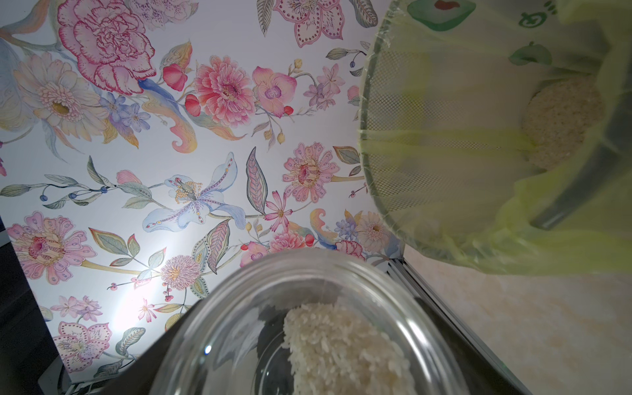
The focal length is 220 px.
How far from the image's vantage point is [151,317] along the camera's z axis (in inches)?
23.88

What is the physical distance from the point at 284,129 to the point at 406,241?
39.6cm

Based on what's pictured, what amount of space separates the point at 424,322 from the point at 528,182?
107 mm

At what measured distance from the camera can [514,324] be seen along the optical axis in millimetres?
362

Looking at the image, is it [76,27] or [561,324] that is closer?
[561,324]

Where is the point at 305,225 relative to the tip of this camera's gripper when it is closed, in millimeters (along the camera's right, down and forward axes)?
(-9, 43, 528)

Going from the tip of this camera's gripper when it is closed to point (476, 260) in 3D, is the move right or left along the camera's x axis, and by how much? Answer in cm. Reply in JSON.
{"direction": "right", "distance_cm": 10.5}

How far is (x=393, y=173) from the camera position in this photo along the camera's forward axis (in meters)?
0.28

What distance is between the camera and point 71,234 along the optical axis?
499 mm

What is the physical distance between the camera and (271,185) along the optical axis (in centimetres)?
56.5

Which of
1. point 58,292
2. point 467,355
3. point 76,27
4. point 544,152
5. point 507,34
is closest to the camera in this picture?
point 467,355

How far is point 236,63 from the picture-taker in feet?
1.54

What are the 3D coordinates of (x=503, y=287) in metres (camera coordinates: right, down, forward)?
(0.335, 0.157, 0.378)

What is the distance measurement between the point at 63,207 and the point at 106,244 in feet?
0.35

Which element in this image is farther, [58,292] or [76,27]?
[58,292]

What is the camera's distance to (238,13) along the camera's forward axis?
44.3 cm

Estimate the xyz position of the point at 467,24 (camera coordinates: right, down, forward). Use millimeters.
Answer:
(152, -146, 210)

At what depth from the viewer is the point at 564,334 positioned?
30.3 centimetres

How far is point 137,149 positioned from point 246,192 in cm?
24.3

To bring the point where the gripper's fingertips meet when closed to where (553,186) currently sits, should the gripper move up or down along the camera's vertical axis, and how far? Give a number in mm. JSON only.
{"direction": "up", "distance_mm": 52}

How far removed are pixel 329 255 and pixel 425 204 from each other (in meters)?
0.19

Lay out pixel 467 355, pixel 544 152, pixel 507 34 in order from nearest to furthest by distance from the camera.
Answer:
pixel 467 355 < pixel 507 34 < pixel 544 152

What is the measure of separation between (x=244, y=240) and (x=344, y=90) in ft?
1.44

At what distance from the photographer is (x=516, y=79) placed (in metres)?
0.26

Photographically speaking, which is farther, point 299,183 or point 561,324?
point 299,183

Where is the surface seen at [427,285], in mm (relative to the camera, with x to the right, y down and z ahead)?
(300, 226, 558)

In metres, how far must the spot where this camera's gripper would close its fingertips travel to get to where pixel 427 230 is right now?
0.15
